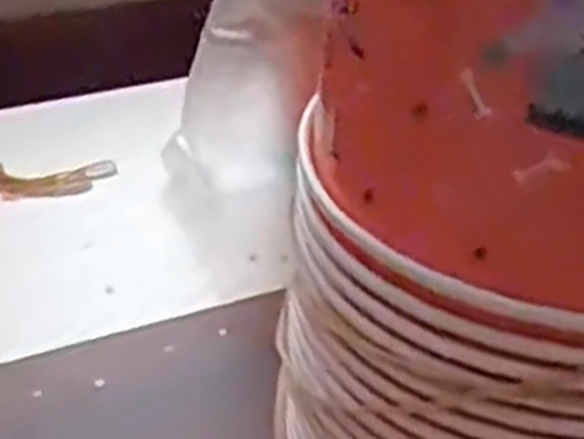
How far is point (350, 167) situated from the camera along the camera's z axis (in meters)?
0.26

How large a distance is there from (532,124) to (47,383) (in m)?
0.38

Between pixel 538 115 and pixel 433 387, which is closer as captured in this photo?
pixel 538 115

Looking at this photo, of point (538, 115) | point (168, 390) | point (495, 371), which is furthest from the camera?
point (168, 390)

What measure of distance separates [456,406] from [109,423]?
0.994ft

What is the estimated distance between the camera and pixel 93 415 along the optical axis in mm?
525

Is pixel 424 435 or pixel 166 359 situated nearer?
pixel 424 435

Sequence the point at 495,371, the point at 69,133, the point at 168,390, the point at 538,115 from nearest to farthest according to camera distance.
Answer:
the point at 538,115, the point at 495,371, the point at 168,390, the point at 69,133

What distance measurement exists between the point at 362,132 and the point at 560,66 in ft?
0.18

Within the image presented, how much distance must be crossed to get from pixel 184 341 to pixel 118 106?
31.1cm

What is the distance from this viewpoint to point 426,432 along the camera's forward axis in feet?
0.88

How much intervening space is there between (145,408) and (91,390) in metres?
0.03

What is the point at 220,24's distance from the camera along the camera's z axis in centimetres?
61.9

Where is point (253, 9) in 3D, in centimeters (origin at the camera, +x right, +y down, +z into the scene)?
(-2.3, -12.4, 60.9)

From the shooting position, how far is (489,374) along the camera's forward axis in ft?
0.83

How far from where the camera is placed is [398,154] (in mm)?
250

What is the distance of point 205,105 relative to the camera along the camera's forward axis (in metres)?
0.66

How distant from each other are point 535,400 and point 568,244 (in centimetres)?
4.3

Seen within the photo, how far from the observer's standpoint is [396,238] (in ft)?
0.84

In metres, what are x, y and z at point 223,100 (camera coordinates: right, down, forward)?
(-0.044, -0.076, 0.654)

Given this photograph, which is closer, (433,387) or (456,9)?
(456,9)

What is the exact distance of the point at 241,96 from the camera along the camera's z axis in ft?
2.13

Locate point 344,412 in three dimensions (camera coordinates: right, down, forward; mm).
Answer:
(15, 56, 291)
